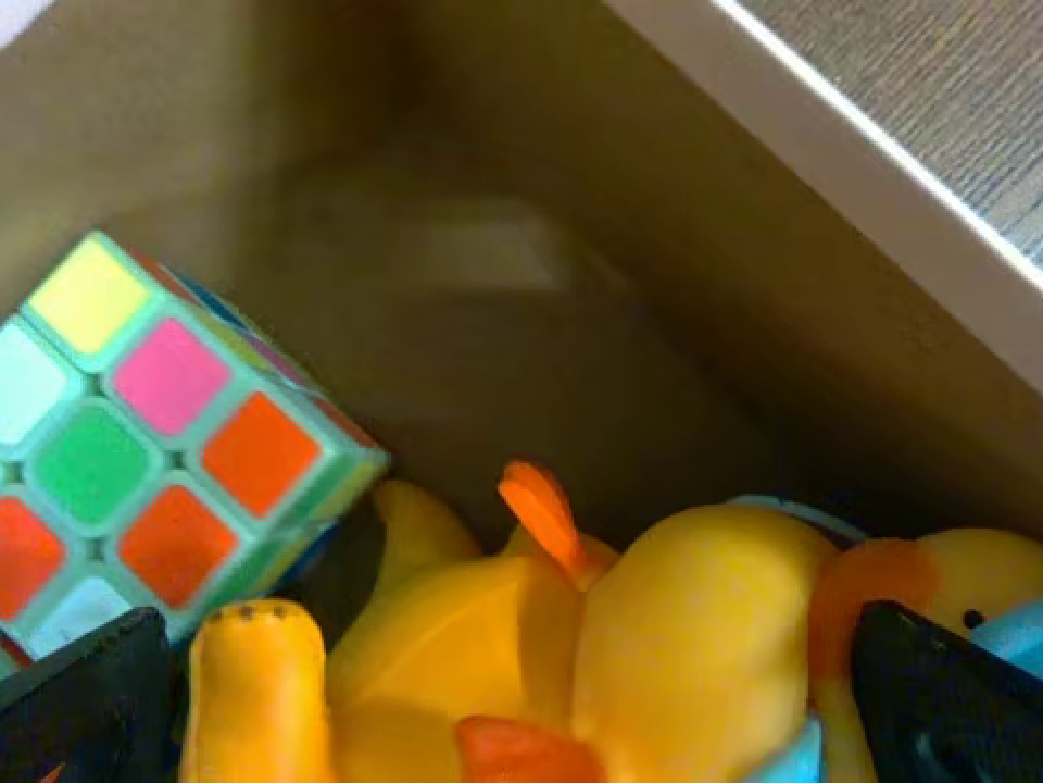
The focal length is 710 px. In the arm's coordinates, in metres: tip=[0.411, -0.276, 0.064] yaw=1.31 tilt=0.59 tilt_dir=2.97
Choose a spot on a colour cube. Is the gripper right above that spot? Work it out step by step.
Colour cube: at (129, 466)
Where the gripper would land: (513, 642)
Offset right in the picture ≈ -0.064 m
Offset up in the picture ≈ 0.023 m
Picture right, in the arm's axes = (cos(yaw), sin(yaw)) = (cos(1.31), sin(1.31)) = (0.258, 0.966)
Picture up, in the arm's axes = (-sin(yaw), cos(yaw)) = (-0.966, 0.258)
Move = offset right × picture right + offset up × picture up = -0.064 × (0.258, 0.966) + 0.023 × (-0.966, 0.258) = (-0.039, -0.056) m
Target = tip + move = (0.411, -0.276) + (-0.039, -0.056) = (0.372, -0.332) m
Length of the move = √((-0.039)² + (-0.056)²) = 0.068 m
Lined up (within 0.02 m)? 0.068 ≥ 0.02, so no
